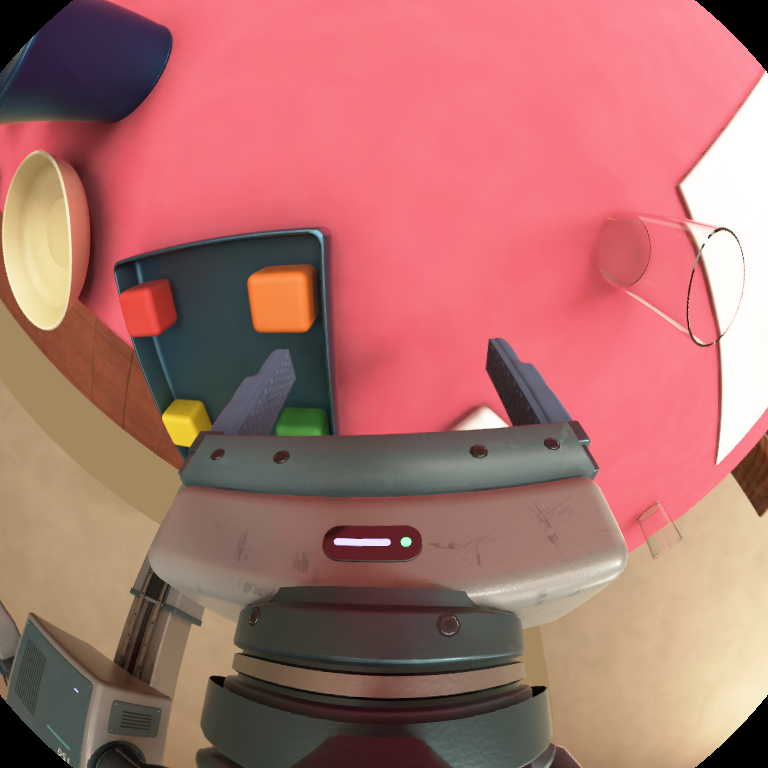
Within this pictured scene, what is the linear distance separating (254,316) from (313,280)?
4.4 centimetres

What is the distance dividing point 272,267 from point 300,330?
48 millimetres

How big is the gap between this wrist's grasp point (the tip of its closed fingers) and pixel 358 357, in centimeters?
7.0

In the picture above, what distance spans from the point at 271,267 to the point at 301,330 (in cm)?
4.9

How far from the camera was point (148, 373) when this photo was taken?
212mm

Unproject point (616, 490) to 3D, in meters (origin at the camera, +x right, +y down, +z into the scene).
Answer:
(0.361, 0.165, 0.343)

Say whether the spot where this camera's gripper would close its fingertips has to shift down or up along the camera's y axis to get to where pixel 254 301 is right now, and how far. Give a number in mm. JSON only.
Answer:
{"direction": "up", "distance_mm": 37}

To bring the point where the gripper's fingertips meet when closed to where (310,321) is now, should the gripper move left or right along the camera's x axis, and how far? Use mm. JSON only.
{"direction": "left", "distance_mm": 49}

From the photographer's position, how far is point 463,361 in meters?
0.230

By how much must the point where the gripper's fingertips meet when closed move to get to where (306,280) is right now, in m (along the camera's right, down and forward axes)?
(-0.048, -0.047, 0.001)

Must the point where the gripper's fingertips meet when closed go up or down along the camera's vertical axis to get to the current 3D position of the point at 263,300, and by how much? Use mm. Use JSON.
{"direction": "up", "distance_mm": 37}

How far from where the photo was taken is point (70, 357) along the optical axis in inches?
43.08

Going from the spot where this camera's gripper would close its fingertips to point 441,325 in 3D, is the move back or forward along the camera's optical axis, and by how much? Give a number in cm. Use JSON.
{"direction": "forward", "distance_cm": 5.0}

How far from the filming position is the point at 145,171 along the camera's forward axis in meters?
0.137

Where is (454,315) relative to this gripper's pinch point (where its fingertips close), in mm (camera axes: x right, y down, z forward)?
(49, -35, 45)

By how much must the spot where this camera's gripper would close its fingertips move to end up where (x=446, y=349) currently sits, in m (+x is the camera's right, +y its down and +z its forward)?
(0.046, -0.012, 0.061)

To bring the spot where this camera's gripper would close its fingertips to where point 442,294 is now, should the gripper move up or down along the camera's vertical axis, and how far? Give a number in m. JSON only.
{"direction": "up", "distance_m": 0.049}

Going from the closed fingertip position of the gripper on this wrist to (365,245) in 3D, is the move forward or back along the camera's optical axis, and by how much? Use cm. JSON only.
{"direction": "forward", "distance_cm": 1.9}

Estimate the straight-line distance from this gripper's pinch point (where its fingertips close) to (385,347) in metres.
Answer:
0.063

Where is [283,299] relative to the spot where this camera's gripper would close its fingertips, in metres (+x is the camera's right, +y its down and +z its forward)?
(-0.063, -0.036, 0.003)
